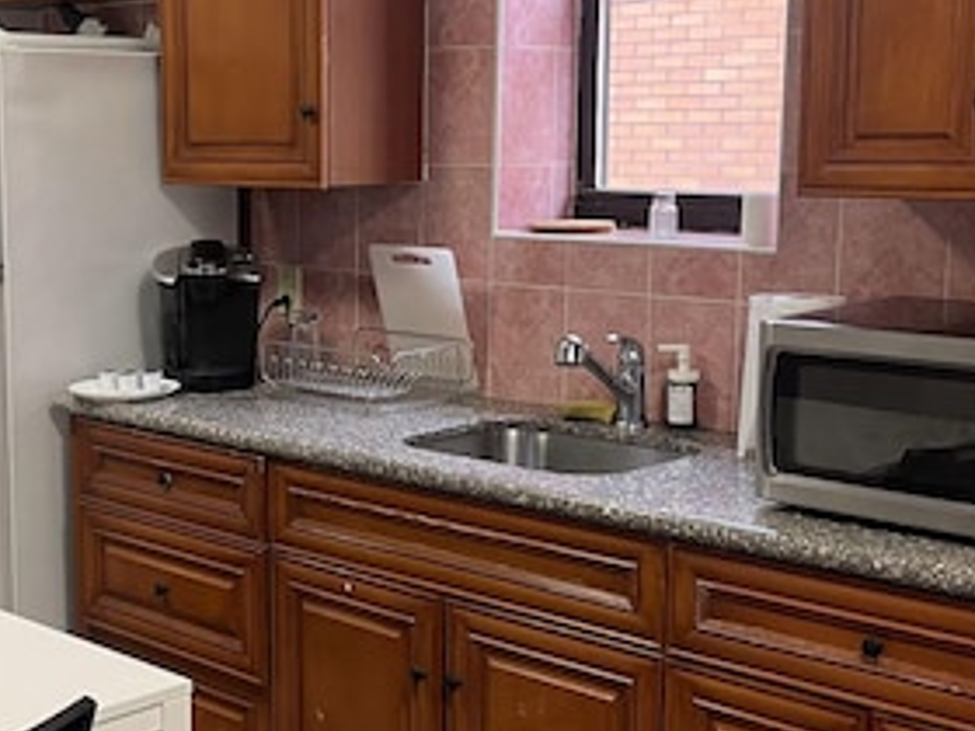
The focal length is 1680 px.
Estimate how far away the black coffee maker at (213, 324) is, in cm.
395.7
